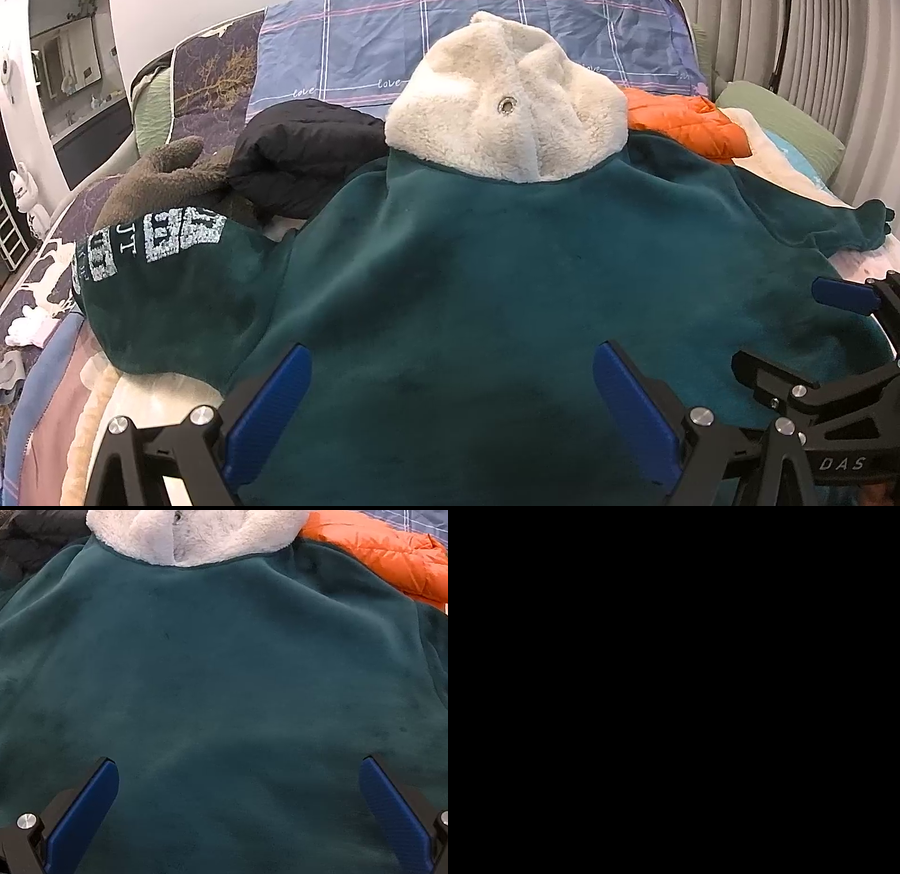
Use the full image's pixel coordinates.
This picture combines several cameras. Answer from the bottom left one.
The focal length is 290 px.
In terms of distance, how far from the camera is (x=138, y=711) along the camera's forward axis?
206mm

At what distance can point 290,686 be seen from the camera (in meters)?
0.218

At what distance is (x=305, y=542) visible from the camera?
272mm

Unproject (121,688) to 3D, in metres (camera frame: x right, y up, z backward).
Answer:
(-0.079, 0.002, -0.215)

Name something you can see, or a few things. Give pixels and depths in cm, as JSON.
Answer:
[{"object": "large dark green fleece hoodie", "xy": [207, 675], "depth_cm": 22.3}, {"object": "orange puffer jacket", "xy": [385, 557], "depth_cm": 25.6}]

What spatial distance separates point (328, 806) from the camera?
160mm

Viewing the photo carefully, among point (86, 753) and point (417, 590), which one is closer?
point (86, 753)

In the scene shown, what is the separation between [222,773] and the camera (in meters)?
0.180

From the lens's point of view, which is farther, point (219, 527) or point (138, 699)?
point (219, 527)

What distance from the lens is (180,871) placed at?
0.141 metres

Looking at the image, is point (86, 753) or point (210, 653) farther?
point (210, 653)

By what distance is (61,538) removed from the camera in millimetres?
310

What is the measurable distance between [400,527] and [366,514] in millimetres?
129

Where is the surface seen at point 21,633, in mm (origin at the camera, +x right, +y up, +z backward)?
(-210, 56, -242)

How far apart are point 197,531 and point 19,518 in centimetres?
27.4

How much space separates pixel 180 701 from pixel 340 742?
0.118 metres

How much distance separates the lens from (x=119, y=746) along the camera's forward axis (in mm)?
189

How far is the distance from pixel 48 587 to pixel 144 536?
0.137m
